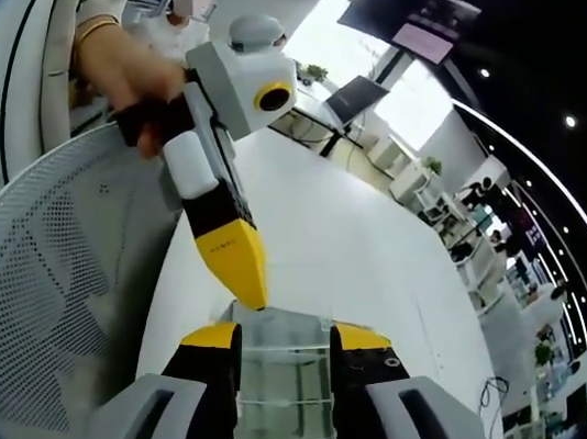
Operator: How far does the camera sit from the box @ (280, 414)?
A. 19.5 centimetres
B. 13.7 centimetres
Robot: A
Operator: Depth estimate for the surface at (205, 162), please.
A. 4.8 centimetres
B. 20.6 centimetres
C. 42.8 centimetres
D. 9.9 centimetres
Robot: D
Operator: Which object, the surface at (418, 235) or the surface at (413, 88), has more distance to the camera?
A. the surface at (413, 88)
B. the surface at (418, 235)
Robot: A
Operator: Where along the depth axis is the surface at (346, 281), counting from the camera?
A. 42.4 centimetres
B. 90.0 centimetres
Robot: A
